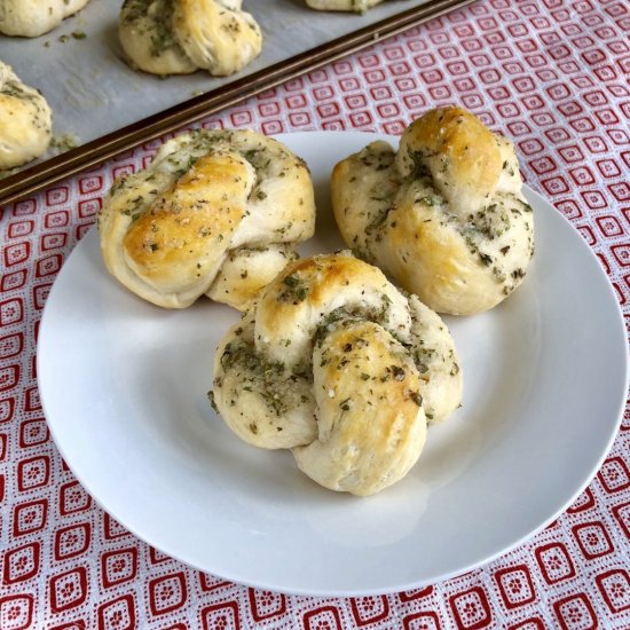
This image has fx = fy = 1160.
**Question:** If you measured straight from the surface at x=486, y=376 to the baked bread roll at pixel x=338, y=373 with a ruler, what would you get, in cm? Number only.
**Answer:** 7.9

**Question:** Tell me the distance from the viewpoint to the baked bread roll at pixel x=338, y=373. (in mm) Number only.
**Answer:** 351

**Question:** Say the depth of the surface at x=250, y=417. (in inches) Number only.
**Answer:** 14.4

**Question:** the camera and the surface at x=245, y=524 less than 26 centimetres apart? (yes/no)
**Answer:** no

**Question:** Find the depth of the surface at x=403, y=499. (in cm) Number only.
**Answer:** 36.9

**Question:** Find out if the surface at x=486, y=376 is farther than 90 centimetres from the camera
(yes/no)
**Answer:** no

